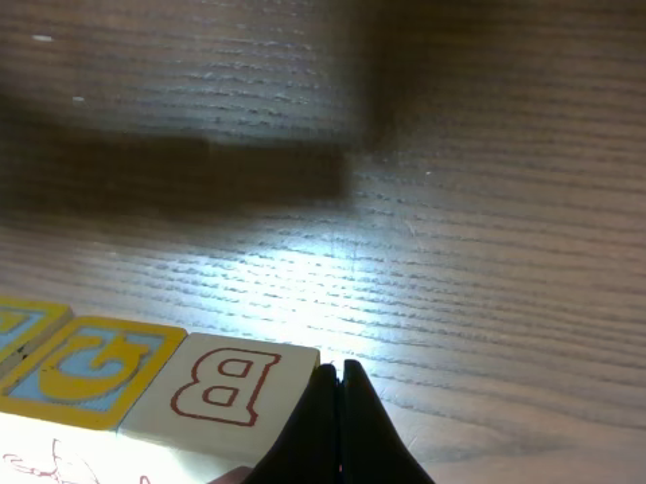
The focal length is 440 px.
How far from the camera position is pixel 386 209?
13.5 cm

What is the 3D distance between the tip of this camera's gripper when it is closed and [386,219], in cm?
6.2

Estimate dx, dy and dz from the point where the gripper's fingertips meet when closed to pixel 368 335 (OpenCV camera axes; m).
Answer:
(0.015, -0.001, 0.061)

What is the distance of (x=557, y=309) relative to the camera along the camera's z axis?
0.144 m

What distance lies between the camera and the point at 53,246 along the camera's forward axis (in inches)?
6.03

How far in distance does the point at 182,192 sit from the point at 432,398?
0.386 feet

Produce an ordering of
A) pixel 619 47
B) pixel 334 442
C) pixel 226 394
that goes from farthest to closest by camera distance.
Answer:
pixel 619 47 > pixel 226 394 > pixel 334 442

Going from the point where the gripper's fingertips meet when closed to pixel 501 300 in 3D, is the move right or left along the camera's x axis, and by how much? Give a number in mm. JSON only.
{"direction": "right", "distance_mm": 59}

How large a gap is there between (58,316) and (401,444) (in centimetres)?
9.4

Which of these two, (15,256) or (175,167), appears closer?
(175,167)

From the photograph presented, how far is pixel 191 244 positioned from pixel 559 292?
12.3 cm

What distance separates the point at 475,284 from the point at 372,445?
94 millimetres

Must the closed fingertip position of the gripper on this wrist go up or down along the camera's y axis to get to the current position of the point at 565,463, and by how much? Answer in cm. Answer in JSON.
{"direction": "down", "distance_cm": 5.5}

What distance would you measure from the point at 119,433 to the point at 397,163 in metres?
0.097

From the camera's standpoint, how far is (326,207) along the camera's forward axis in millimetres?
137

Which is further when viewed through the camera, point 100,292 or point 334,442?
point 100,292

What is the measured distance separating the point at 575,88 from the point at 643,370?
10.4 cm

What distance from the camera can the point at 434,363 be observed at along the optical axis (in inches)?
6.25

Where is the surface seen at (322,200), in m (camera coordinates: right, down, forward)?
(0.000, -0.013, 0.136)

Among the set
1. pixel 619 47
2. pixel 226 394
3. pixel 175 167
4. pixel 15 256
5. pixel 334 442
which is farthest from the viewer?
pixel 15 256

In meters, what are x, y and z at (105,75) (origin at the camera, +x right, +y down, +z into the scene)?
(-0.063, -0.048, 0.126)

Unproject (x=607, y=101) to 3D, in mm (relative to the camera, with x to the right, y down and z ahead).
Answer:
(77, -38, 116)

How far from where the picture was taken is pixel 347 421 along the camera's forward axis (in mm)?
68

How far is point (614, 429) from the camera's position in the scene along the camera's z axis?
0.537ft

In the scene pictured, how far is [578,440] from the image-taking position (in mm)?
168

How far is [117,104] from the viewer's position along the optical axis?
0.129 m

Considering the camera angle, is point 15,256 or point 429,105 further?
point 15,256
